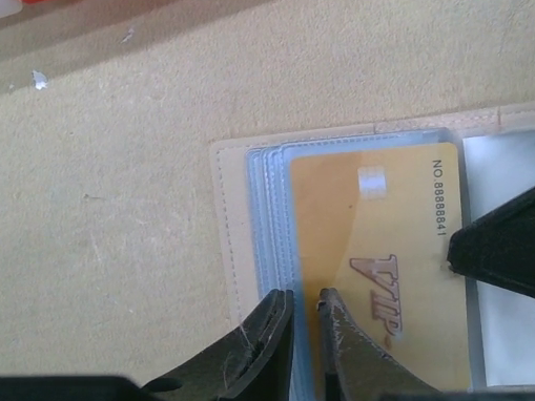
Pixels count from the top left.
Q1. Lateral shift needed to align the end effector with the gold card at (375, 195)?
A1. 2.3 cm right.

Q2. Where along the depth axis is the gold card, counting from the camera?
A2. Around 14.9 cm.

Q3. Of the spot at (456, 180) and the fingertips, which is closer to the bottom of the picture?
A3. The fingertips.

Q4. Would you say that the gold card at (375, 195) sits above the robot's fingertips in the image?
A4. Yes.

